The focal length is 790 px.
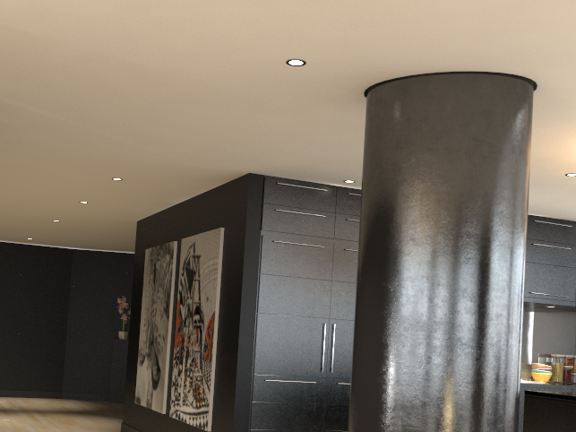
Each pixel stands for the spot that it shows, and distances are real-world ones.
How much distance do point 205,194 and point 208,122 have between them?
2547mm

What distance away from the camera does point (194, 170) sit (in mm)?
6961

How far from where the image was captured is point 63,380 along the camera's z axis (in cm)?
1387

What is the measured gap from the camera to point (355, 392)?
14.0 feet

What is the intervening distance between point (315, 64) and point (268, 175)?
2.82 meters

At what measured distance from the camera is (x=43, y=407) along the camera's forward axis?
12146 millimetres

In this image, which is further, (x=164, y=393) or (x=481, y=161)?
(x=164, y=393)

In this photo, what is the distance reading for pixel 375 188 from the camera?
14.3 feet

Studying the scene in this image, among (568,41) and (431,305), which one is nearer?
(568,41)

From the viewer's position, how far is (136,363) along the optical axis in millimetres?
9535

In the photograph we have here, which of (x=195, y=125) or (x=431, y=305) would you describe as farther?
(x=195, y=125)

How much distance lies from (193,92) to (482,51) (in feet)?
5.58

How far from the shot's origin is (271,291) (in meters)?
6.85

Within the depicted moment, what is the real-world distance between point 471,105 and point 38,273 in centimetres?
1123

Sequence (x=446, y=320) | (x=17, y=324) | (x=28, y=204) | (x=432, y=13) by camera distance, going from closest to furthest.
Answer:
1. (x=432, y=13)
2. (x=446, y=320)
3. (x=28, y=204)
4. (x=17, y=324)

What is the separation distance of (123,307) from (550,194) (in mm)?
8880

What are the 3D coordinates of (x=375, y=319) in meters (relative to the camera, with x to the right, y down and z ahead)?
(0.47, 0.55, 4.20)

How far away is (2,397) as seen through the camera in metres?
13.3

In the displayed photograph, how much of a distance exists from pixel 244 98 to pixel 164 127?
972 millimetres

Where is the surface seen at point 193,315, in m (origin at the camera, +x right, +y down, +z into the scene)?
(-0.94, 0.98, 7.73)

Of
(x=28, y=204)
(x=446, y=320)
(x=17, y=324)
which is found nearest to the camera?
(x=446, y=320)

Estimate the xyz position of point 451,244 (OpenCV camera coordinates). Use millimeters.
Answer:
(826, 148, 4091)

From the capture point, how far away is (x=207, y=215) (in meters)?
7.78
